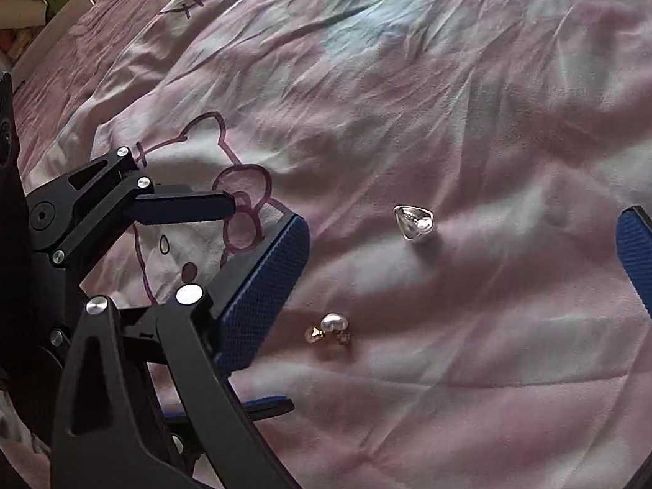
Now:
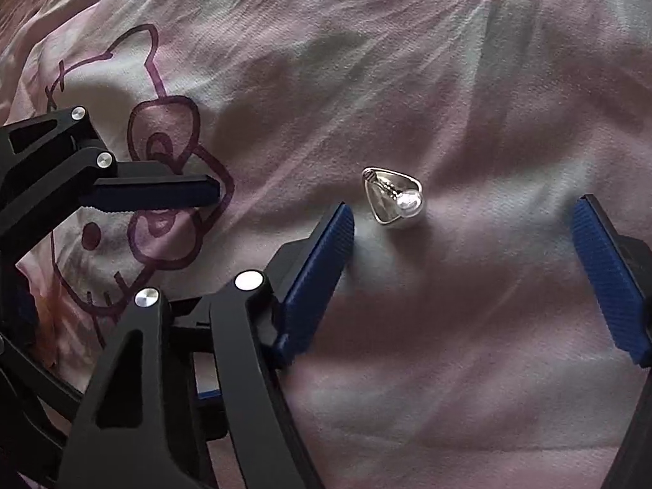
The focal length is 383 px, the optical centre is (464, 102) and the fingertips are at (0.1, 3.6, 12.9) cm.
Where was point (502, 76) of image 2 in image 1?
[482, 136]
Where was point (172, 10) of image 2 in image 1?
[232, 101]
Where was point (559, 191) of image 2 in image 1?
[524, 209]
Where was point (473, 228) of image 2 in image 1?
[469, 238]
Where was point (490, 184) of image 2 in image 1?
[478, 209]
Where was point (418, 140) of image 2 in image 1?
[429, 184]
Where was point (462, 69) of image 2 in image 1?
[454, 134]
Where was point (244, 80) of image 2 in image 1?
[304, 153]
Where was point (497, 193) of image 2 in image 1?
[483, 214]
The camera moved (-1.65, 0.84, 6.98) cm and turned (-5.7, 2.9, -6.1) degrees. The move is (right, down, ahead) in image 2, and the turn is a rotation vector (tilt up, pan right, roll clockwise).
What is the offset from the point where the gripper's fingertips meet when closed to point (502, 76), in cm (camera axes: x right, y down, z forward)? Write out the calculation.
Match in image 1: (482, 136)
Lens distortion: small
Without the rotation = (482, 136) rotated by (5.7, -2.9, 6.1) degrees = (461, 99)
Parallax in x = 461 - 502 = -41 px
Pixels from centre = 461 - 464 = -3 px
Depth = (focal length · move right - pixels from centre · move ahead) / parallax = (383 · (-1.65) - (-3) · 6.98) / (-41) = (-631.95 - (-20.94)) / (-41) = -611.01 / (-41) = 14.9 cm
Right of the camera = (x - centre x) · depth / focal length = (502 - 464) · 14.9 / 383 = 1.5 cm
Down from the camera = (y - centre y) · depth / focal length = (76 - 102) · 14.9 / 383 = -1.0 cm
From the fingertips = (right, down, depth) - fingertips = (1.5, -1.0, 14.9) - (0.1, 3.6, 12.9) = (1.4, -4.6, 2.0) cm
If I closed now, would that point be between the fingertips? no
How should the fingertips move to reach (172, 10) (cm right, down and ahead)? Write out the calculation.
Match in image 1: (232, 101)
Lens distortion: too large to triangulate
Depth by eye ≈ 16.6 cm
Right of the camera ≈ -16.6 cm
Down from the camera ≈ -5.2 cm
From the fingertips = (right, down, depth) - fingertips = (-16.6, -5.2, 16.6) - (0.1, 3.6, 12.9) = (-16.7, -8.8, 3.7) cm
If I closed now, would that point be between the fingertips? no
